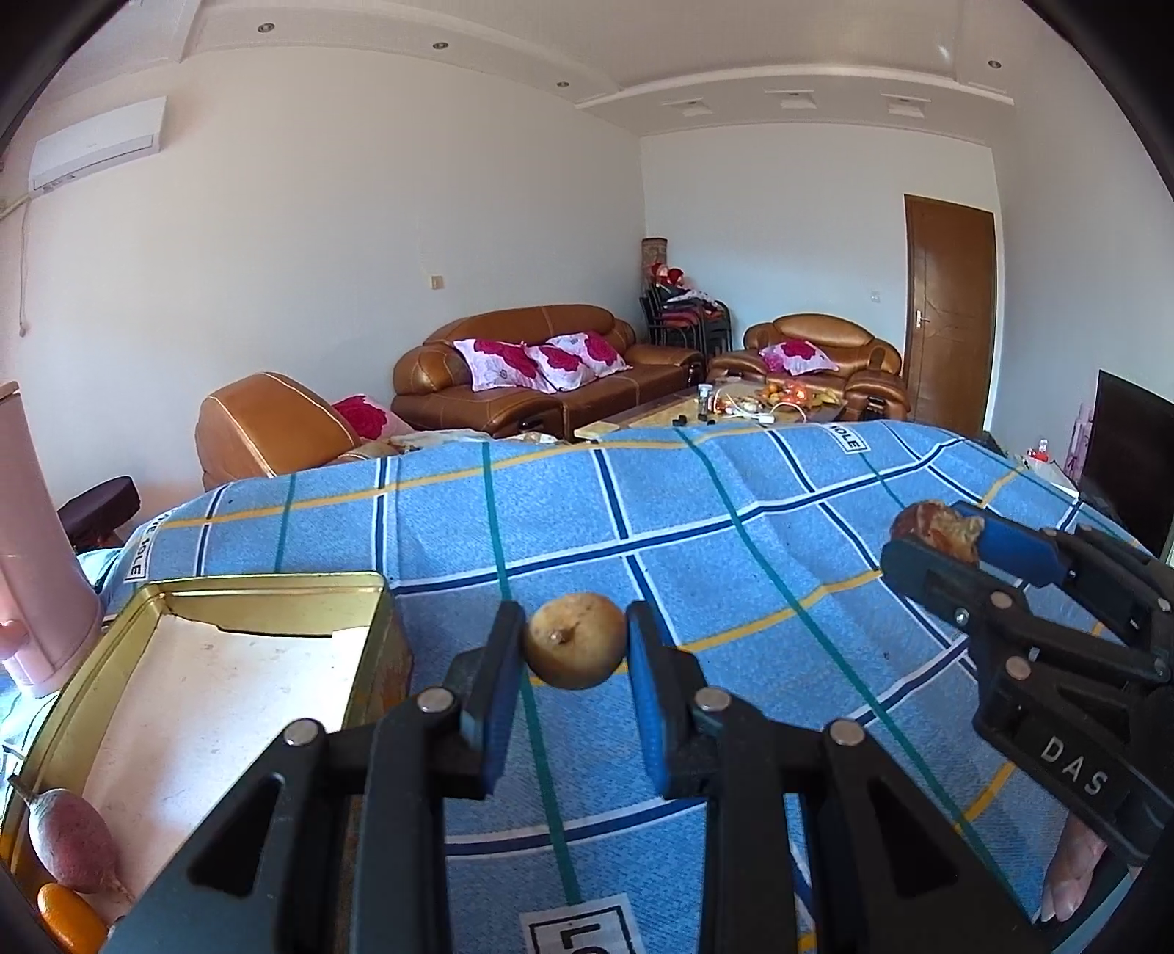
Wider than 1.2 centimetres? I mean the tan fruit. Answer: Yes.
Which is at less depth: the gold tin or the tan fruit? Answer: The tan fruit.
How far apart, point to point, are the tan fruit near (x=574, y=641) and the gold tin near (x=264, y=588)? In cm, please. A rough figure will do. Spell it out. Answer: Twenty-one centimetres.
